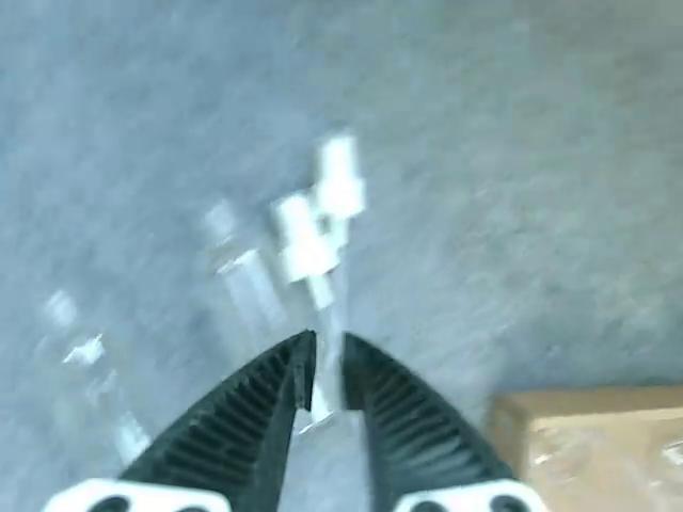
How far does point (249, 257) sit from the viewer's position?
0.248 metres

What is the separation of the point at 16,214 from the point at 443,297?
218 millimetres

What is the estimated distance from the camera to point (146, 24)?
24.2cm

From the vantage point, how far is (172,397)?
24.6 centimetres

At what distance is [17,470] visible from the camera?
239mm

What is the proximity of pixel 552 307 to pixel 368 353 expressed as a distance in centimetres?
18.0

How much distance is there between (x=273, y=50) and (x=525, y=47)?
136mm

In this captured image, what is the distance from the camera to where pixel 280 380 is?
0.109m

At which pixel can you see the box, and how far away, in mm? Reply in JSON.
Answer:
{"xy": [598, 448], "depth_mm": 267}

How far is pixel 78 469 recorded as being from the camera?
242 mm

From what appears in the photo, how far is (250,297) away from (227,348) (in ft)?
0.094

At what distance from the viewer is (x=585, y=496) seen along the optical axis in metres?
0.268

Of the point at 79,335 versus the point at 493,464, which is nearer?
the point at 493,464

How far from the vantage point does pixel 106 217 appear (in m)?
0.240

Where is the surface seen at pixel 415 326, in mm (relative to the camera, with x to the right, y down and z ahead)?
(33, 38, 258)

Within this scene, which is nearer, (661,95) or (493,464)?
(493,464)

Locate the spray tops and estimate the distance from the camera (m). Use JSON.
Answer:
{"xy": [339, 194], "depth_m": 0.242}

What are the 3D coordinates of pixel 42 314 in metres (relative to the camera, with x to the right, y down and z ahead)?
(-0.153, 0.028, 0.238)

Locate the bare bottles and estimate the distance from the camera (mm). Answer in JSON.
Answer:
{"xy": [248, 280], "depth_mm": 249}

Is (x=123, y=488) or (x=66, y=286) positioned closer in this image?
(x=123, y=488)
